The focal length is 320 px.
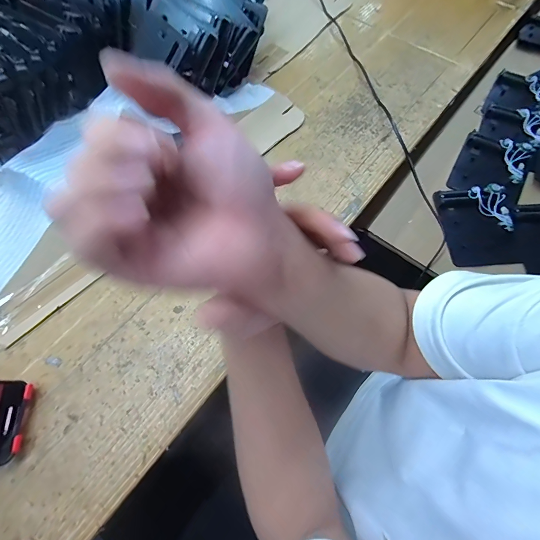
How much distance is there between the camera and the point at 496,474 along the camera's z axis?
204mm

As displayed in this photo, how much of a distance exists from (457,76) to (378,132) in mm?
224

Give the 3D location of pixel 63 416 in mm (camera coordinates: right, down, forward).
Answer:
(-224, 159, 349)

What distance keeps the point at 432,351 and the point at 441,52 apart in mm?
643

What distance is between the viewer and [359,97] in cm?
56.6

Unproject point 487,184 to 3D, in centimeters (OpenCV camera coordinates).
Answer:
(34.8, -13.6, 51.5)

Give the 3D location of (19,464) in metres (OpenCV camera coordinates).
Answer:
(-0.255, 0.198, 0.328)

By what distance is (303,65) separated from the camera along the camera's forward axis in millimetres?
598

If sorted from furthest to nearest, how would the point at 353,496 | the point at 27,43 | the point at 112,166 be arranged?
the point at 27,43
the point at 353,496
the point at 112,166

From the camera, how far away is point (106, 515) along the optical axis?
31.3cm

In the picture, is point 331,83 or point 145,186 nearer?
point 145,186

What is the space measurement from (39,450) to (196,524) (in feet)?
0.874

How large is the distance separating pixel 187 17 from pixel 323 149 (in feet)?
0.943

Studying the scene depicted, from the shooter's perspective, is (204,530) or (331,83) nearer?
(204,530)

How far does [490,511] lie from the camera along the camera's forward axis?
0.197 m

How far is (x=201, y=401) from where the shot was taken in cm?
35.7

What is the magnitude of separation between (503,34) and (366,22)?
278 millimetres

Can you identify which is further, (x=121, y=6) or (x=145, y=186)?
(x=121, y=6)

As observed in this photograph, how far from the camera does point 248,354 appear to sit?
268 mm

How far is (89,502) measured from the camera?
318 millimetres

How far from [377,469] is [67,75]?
672 mm

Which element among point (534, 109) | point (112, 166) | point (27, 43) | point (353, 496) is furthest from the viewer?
point (534, 109)

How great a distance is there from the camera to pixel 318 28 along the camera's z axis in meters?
0.670
